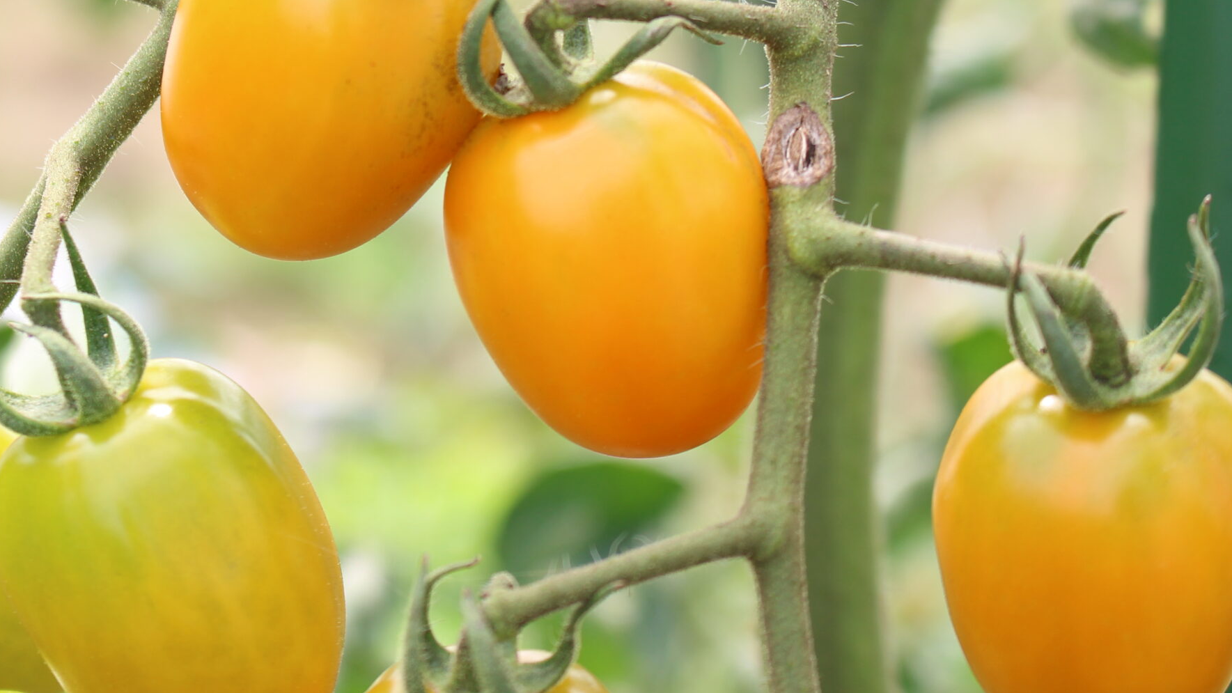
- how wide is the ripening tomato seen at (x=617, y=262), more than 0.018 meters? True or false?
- True
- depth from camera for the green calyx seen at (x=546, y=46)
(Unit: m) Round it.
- 0.25 meters
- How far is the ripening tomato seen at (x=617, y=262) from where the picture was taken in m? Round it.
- 0.24 meters
